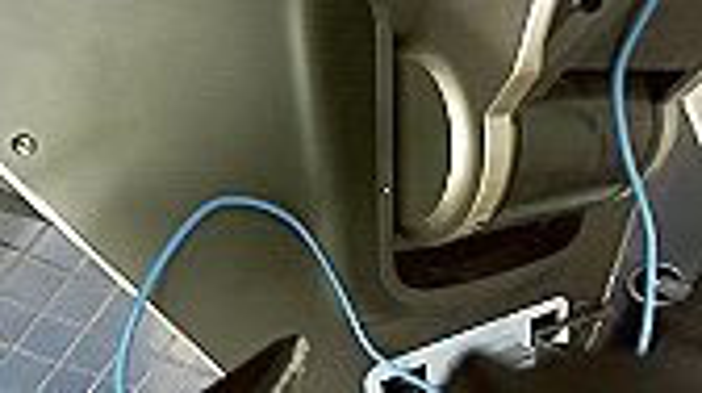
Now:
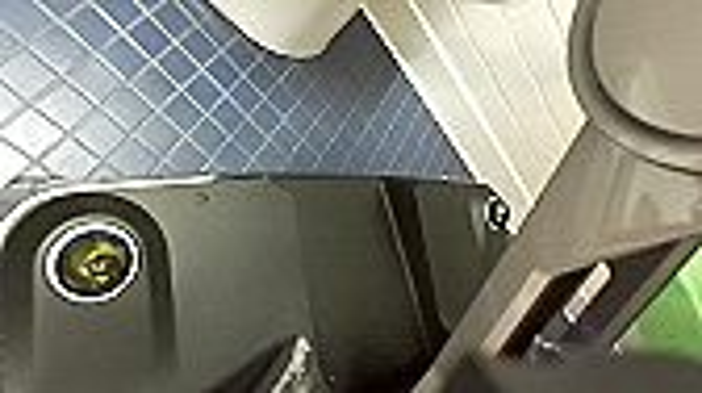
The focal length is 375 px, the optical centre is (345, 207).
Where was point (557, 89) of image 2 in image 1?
out of view
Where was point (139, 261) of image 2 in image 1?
out of view
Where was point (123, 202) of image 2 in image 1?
out of view
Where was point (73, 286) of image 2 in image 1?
out of view
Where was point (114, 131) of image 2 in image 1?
out of view
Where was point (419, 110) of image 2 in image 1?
out of view
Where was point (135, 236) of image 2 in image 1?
out of view
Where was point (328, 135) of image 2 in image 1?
out of view
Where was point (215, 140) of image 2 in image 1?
out of view
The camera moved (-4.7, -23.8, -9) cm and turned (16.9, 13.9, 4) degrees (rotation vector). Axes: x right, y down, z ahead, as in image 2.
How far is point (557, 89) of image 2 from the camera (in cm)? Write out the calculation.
Match in image 1: out of view, so can't triangulate
Depth by eye ≈ 80.4 cm
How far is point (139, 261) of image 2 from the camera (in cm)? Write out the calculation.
Match in image 1: out of view, so can't triangulate
Depth by eye ≈ 27.3 cm
